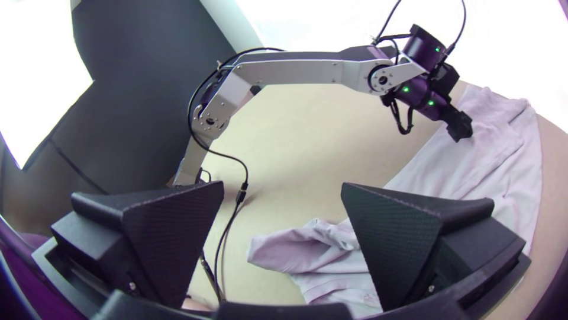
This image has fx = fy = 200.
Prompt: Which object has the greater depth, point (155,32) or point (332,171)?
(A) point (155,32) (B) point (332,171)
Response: (A)

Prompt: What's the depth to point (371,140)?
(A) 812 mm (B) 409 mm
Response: (B)

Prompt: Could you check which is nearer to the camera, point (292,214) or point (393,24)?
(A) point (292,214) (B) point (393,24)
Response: (A)

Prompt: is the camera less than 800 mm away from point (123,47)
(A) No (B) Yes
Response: (A)

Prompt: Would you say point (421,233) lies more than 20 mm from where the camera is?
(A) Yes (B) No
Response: (A)

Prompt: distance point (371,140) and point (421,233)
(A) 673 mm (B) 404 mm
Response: (B)

